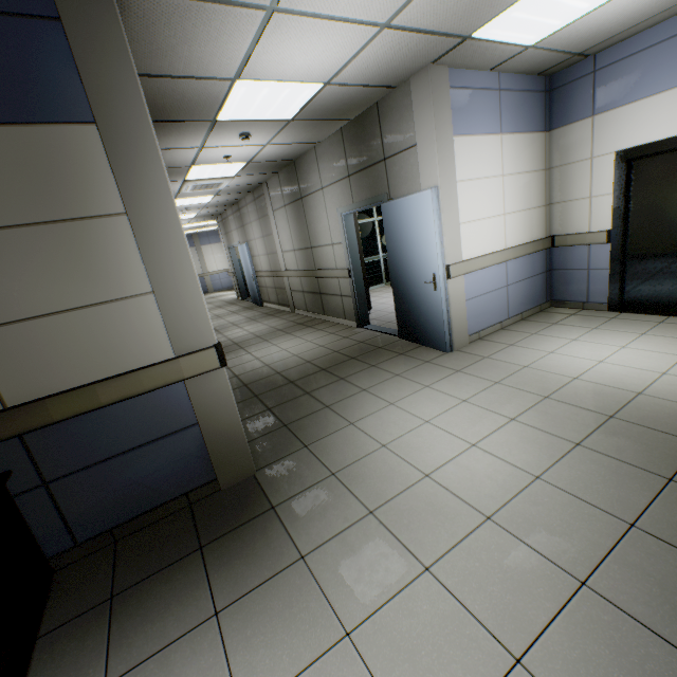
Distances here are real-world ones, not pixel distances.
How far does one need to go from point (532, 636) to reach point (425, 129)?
4.42 meters

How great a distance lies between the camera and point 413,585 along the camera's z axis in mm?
1710

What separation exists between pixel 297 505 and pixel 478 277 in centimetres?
372

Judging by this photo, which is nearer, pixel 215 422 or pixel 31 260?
pixel 31 260

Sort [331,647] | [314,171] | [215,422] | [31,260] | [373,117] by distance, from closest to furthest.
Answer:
[331,647], [31,260], [215,422], [373,117], [314,171]

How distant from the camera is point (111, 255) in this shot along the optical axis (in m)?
2.11

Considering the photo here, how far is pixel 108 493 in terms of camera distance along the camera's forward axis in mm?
2307

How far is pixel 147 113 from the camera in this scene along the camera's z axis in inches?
81.1

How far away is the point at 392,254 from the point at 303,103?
217 cm

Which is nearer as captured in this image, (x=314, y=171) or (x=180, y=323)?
(x=180, y=323)

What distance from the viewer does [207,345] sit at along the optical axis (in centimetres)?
245

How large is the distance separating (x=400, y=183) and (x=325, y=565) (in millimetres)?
4341

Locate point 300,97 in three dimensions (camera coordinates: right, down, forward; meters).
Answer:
(-0.43, -2.74, 3.85)

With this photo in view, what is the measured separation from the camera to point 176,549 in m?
2.20

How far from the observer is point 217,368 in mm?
2490

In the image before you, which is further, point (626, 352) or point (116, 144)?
point (626, 352)

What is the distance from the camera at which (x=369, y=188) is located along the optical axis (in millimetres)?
5078

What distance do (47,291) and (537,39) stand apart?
499 centimetres

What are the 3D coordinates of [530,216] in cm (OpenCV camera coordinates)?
(282, -180, 498)

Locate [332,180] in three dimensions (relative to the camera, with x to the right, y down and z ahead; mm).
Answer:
(-100, -2725, 5832)

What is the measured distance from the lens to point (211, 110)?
12.3 feet

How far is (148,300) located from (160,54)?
1967 mm

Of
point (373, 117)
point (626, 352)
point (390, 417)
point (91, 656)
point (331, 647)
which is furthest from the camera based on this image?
point (373, 117)
